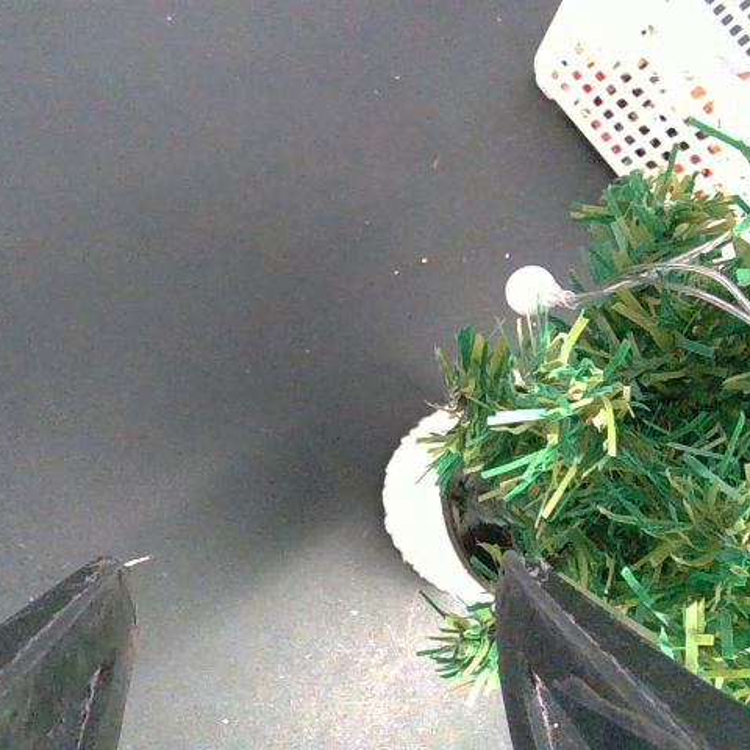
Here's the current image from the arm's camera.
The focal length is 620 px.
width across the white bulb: 16 millimeters
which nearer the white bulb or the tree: the tree
